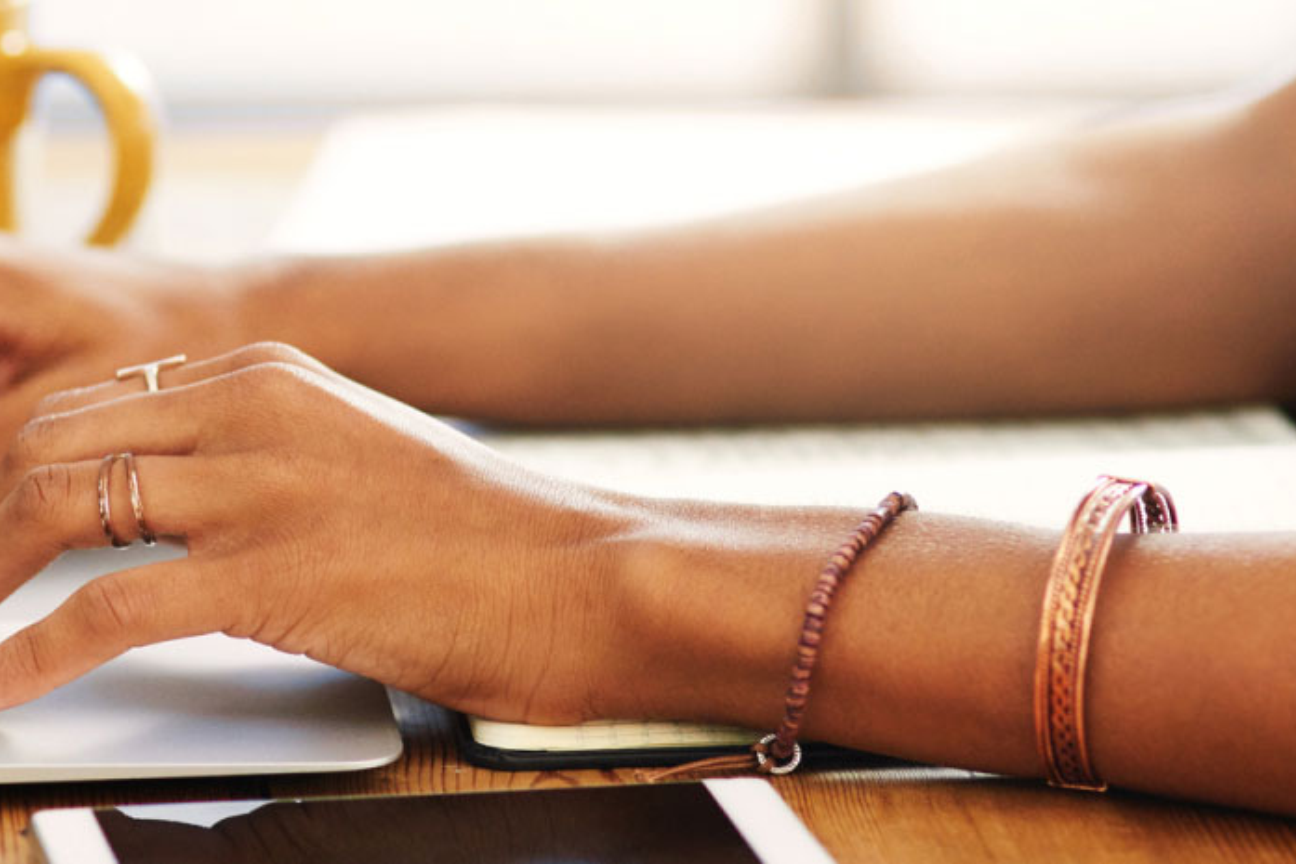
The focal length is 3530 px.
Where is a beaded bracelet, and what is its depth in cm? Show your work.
Position in the image: (807, 654)
Endpoints: (742, 770), (891, 495)
Size in the image = √((891 − 742)² + (770 − 495)²) = 313 px
Real size ≈ 5.8 cm
Depth = focal length × real size ÷ size in the image = 3530 × 5.8 ÷ 313 = 65.4 cm
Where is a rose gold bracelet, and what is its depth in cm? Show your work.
Position in the image: (1079, 615)
Endpoints: (1049, 783), (1118, 480)
Size in the image = √((1118 − 1049)² + (783 − 480)²) = 311 px
Real size ≈ 5.6 cm
Depth = focal length × real size ÷ size in the image = 3530 × 5.6 ÷ 311 = 63.6 cm
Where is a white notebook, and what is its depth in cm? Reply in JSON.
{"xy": [971, 482], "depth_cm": 75.4}
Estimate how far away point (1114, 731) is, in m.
0.634
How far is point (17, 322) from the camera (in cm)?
82.5
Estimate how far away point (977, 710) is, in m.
0.642
